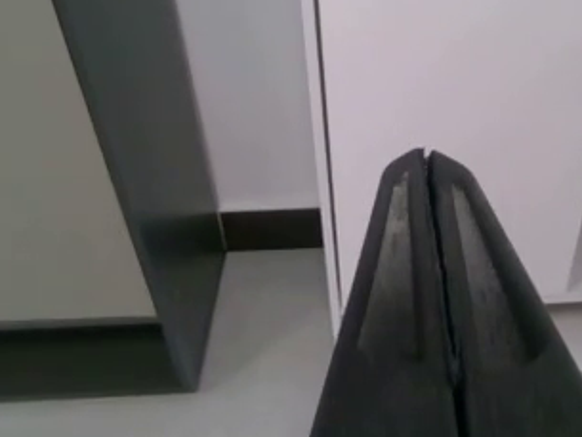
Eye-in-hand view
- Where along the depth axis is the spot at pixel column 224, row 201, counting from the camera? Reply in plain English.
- Measured from the camera, the spot at pixel column 224, row 201 is 38.3in away.
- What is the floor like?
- The floor is plain, smooth and light grey.
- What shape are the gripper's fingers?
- They are long and taper towards their tips.
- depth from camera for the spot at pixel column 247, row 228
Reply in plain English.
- Relative to the camera, the spot at pixel column 247, row 228 sits at a depth of 39.2in.
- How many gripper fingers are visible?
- Two gripper fingers are visible.
